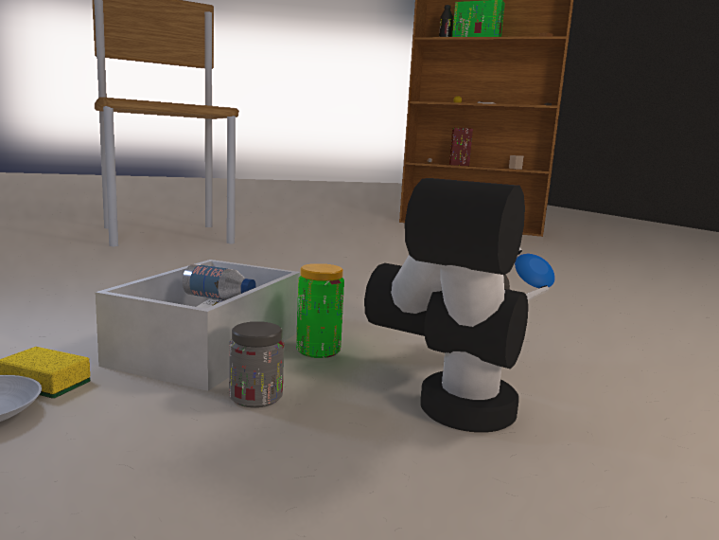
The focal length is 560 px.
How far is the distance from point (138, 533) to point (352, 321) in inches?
27.70

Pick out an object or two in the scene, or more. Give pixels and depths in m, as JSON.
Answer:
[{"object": "bottle", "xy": [215, 282], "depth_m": 0.971}, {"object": "jar", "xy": [255, 364], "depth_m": 0.754}, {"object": "bowl", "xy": [534, 270], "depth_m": 1.011}, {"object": "sponge", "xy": [47, 369], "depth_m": 0.767}]

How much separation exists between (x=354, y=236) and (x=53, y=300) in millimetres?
1282

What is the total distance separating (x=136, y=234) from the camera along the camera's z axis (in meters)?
2.058

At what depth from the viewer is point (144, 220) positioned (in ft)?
7.903

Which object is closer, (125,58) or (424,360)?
(424,360)

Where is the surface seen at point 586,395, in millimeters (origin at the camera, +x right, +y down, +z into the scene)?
(352, 195, 878)

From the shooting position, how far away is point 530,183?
9.066 feet

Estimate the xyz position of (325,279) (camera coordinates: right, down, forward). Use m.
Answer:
(-0.056, 0.015, 0.936)

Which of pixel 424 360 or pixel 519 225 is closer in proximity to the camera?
pixel 519 225

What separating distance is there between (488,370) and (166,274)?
0.579 m

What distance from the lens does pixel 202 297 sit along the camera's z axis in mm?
1106

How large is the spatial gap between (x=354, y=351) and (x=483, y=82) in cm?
212.5

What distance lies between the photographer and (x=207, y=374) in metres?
0.811

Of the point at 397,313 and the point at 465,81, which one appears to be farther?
the point at 465,81

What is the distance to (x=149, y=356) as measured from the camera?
84.2 cm

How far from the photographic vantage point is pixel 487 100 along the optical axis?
2.758 m

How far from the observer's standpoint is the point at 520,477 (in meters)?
0.644
